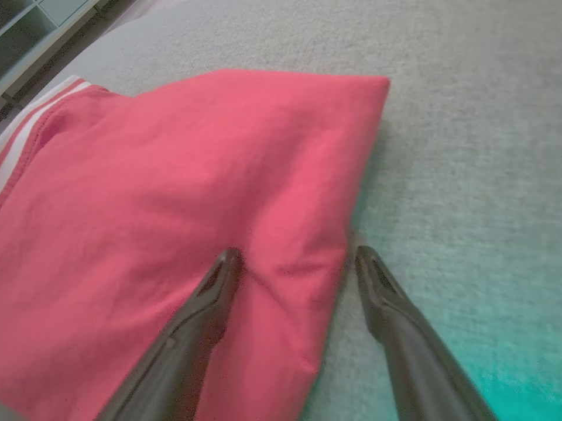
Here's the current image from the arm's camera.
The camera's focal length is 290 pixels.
1. The spot at pixel column 303, row 251: more than 20 cm from the lens or not? (Y/N)
N
2. How far does the spot at pixel column 228, row 371 sit from the spot at pixel column 65, row 34?
243.6 cm
3. how far is it the spot at pixel column 544, row 196 to the spot at pixel column 303, row 251
7.2 cm
4. Which has the larger depth value, the spot at pixel column 453, row 68 or the spot at pixel column 319, row 27?
the spot at pixel column 319, row 27
5. What's the as-the-crow-flies distance from the spot at pixel column 319, row 27 to the spot at pixel column 290, row 339?
17.2 cm
6. Between the spot at pixel column 65, row 34 and the spot at pixel column 228, row 371, which is at greater depth?
the spot at pixel column 65, row 34
7. Estimate the distance from the camera to the spot at pixel column 290, row 339.
8.1 cm
8. Distance of the spot at pixel column 544, row 196 from the lens?
7.9 cm
